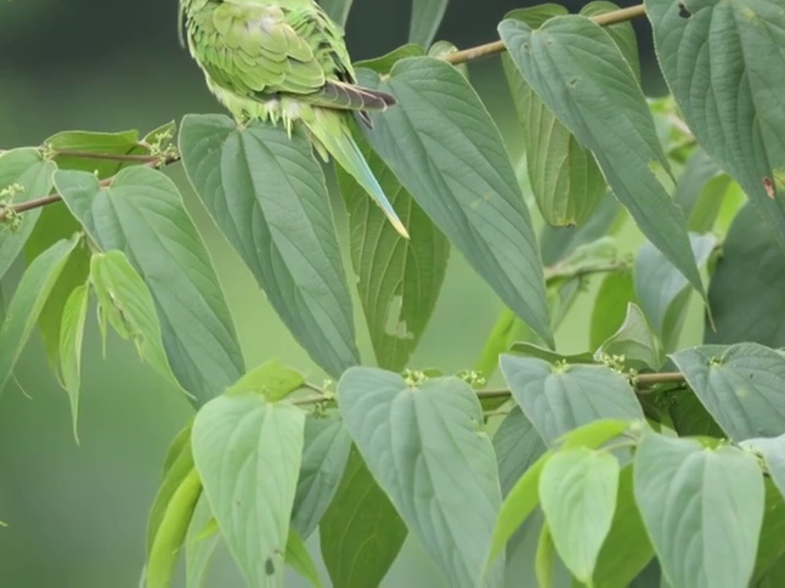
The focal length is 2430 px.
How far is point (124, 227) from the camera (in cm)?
126.9
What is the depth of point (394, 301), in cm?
146.9
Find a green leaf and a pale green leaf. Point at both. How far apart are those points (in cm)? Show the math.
Green leaf: pixel (752, 91), depth ~ 141.9 cm
Pale green leaf: pixel (464, 179), depth ~ 132.9 cm
Offset across the image ~ 16.9 cm
Depth offset = 141.9 - 132.9 = 9.0 cm
Total distance = sqrt(offset across the image**2 + depth offset**2) = sqrt(16.9**2 + 9.0**2) = 19.1 cm
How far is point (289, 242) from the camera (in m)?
1.28
